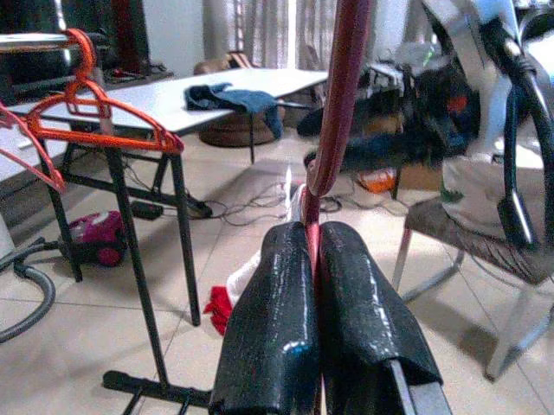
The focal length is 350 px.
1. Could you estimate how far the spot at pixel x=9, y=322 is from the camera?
1.130 m
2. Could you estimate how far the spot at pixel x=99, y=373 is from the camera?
0.977 m
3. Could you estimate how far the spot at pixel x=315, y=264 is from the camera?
0.083 m
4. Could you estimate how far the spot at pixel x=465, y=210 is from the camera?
0.967 m
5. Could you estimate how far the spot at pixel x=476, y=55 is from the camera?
0.168 m
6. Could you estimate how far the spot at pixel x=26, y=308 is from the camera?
1.184 m
